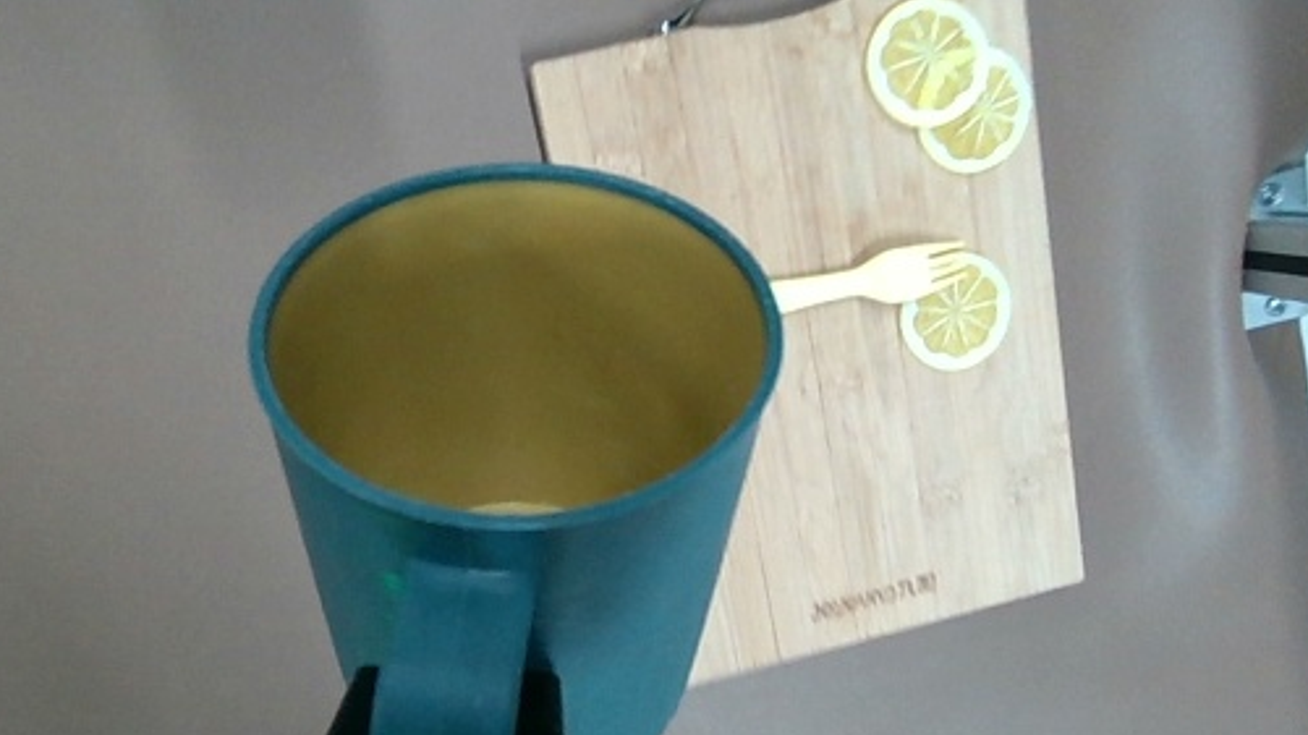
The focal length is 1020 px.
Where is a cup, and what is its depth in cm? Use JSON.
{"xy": [514, 359], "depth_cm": 18.9}
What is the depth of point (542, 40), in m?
0.48
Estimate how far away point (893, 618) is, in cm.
54.5
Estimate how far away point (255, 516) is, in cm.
51.1
